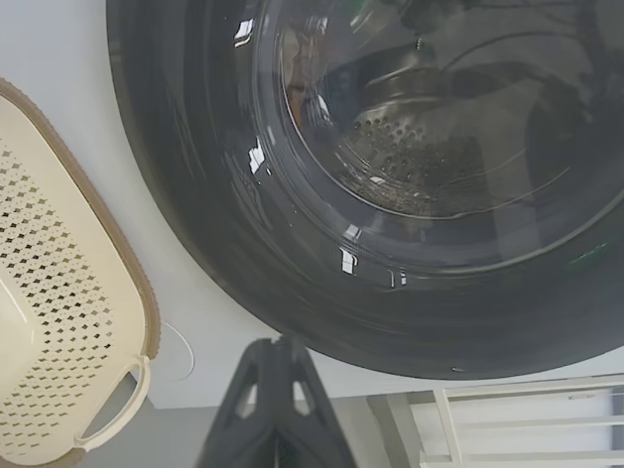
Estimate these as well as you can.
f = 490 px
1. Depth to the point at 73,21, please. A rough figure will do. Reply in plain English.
Maybe 331 millimeters.
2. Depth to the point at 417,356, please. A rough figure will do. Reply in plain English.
392 millimeters.
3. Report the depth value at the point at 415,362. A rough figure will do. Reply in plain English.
394 millimeters from the camera.
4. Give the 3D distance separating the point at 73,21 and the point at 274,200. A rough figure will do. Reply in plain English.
~188 millimeters
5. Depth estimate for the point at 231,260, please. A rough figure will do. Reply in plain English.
372 millimeters.
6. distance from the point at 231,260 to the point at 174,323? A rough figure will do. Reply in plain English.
Roughly 142 millimeters in a straight line.
